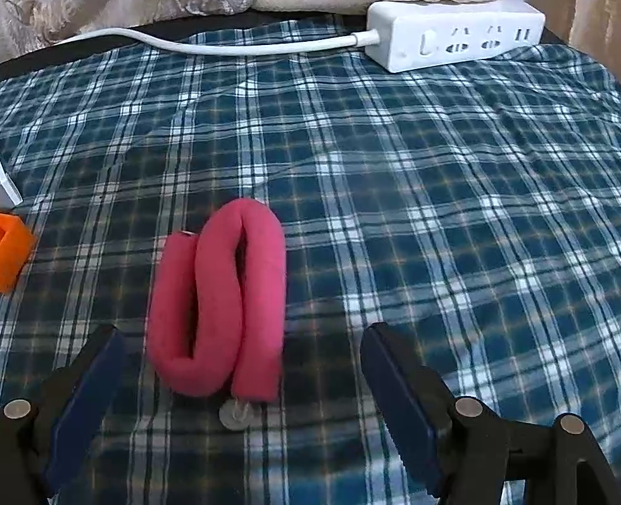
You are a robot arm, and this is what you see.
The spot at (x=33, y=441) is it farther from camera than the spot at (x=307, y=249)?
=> No
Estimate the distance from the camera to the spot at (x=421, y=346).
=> ~13.7 centimeters
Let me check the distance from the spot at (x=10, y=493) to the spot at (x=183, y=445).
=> ~7.5 centimeters
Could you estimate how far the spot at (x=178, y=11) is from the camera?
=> ~27.1 centimeters
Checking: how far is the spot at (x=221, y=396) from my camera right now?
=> ~12.4 centimeters
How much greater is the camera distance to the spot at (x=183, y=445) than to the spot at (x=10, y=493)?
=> ~7.1 centimeters
